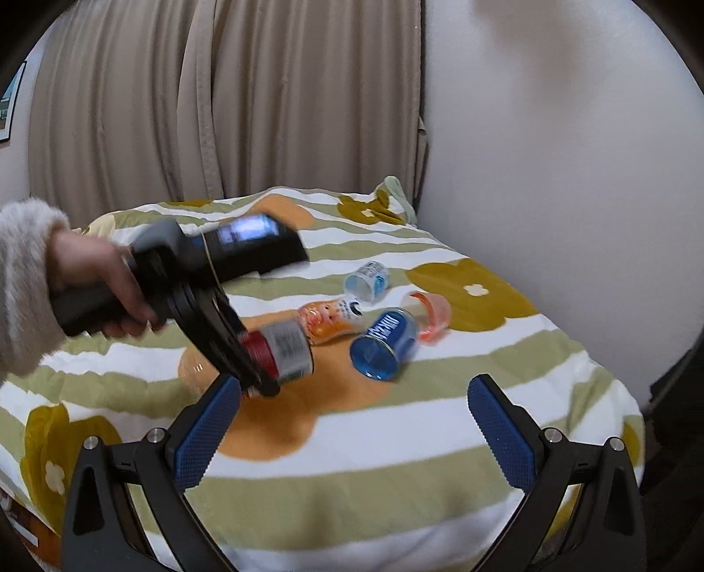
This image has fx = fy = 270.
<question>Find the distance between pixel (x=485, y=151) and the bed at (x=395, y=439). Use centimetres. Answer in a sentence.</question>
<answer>I get 85.8 cm.</answer>
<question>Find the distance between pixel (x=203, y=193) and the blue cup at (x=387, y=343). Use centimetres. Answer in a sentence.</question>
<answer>I get 99.1 cm.</answer>
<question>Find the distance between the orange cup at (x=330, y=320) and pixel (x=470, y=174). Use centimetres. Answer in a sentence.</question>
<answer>I get 78.6 cm.</answer>
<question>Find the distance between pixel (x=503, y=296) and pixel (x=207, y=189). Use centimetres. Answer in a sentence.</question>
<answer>I get 105.5 cm.</answer>
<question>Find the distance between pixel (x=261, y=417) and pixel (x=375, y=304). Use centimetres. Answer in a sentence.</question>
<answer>I get 26.1 cm.</answer>
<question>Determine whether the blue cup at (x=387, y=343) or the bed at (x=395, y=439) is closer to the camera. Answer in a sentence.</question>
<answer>The bed is nearer the lens.</answer>
